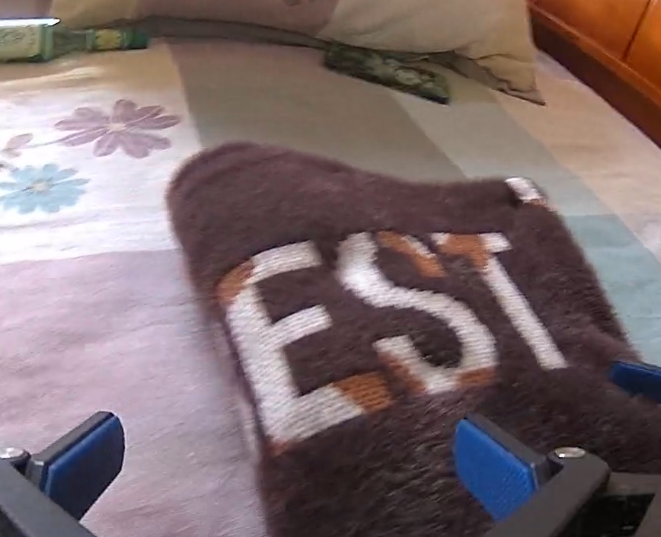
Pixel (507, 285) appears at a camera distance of 11.9 inches.
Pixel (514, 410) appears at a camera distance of 9.3 inches.
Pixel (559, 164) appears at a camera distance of 24.1 inches.
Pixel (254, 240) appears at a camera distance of 11.2 inches.
